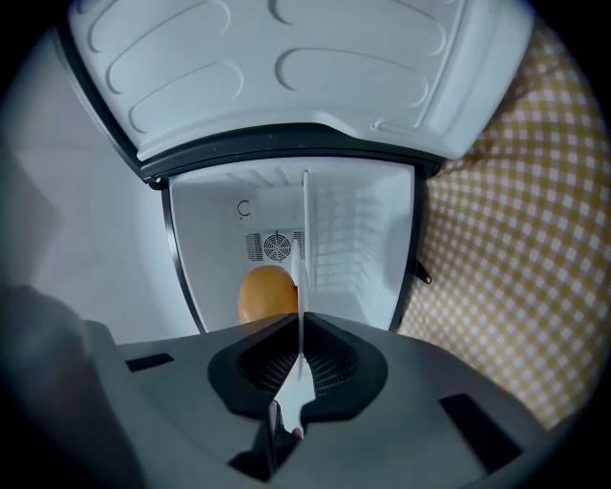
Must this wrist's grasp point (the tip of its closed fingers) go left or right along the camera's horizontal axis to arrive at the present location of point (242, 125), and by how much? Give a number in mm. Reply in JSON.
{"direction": "left", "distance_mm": 56}

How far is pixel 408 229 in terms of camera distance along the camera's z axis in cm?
22.2

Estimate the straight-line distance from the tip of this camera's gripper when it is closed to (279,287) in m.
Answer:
0.032

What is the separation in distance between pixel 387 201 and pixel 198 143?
32.5cm

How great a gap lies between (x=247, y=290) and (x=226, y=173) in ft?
0.594

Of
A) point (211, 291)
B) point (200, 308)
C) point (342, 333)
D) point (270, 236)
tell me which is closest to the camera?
point (342, 333)

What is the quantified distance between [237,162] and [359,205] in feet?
1.095

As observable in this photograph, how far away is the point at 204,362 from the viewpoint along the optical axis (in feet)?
0.136

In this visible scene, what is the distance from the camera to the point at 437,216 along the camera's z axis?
0.636 feet

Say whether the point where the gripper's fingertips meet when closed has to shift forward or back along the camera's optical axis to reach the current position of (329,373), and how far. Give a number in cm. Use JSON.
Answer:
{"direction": "back", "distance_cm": 3.3}

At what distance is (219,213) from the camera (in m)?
0.335

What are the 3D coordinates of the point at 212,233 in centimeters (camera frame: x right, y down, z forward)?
(-21.9, -2.0, 31.0)

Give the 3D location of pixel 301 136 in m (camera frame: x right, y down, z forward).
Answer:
(-0.003, -0.110, 0.131)

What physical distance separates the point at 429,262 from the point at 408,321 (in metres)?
0.147

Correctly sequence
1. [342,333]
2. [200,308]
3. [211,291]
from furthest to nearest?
[211,291]
[200,308]
[342,333]

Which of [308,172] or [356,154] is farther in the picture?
[308,172]

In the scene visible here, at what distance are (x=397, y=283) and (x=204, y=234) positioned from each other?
0.419m

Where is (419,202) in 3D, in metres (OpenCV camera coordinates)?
(0.199, -0.068, 0.207)

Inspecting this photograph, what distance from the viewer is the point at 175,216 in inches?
8.09

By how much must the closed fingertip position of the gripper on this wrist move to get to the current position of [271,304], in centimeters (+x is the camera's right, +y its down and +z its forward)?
(-2.4, 0.5, 2.0)

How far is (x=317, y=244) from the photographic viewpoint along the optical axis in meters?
0.432

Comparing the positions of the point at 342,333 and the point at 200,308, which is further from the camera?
the point at 200,308

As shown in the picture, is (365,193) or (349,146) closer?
(349,146)

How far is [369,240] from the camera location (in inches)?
13.91

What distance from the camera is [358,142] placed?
5.42 inches

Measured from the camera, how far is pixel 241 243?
0.431m

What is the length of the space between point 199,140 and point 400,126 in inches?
8.06
